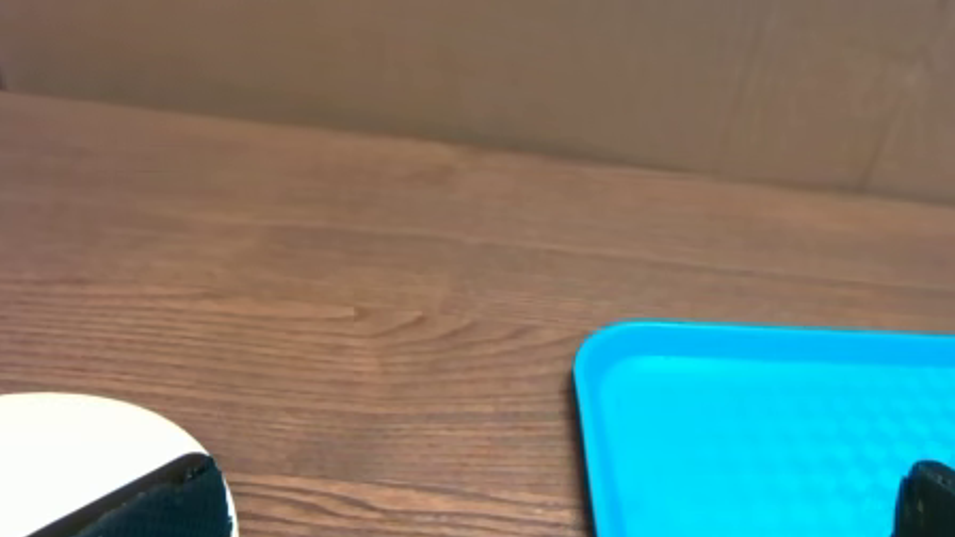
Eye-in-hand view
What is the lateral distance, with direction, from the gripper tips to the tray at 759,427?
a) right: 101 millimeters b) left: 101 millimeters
a
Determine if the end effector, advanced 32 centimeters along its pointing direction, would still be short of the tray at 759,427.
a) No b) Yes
a
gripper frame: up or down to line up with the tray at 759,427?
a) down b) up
a
